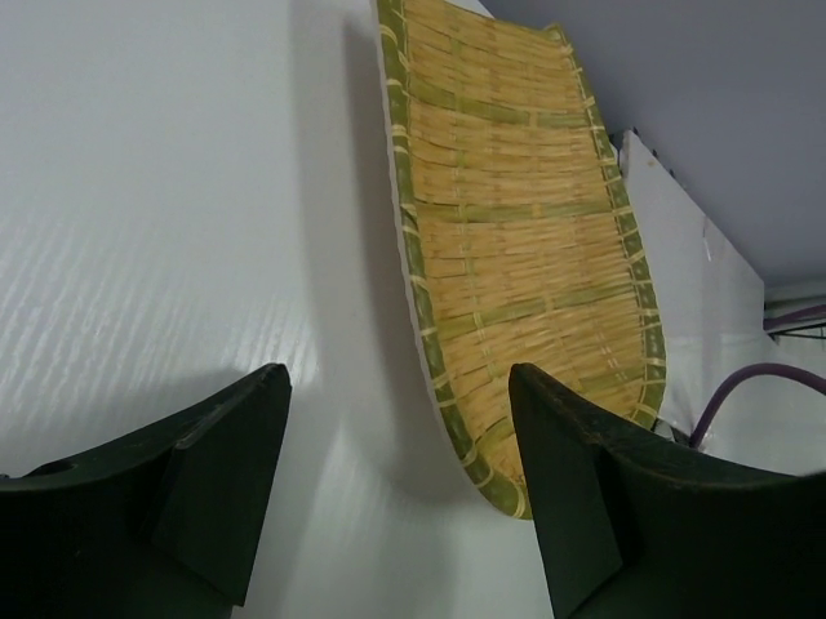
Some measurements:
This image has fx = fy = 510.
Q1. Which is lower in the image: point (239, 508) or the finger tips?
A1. Point (239, 508)

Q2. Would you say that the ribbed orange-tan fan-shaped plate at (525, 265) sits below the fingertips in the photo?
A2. No

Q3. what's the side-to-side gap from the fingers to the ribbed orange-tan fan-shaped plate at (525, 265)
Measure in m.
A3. Right by 0.055 m

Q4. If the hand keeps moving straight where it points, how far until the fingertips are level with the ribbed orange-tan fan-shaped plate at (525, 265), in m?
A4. About 0.079 m

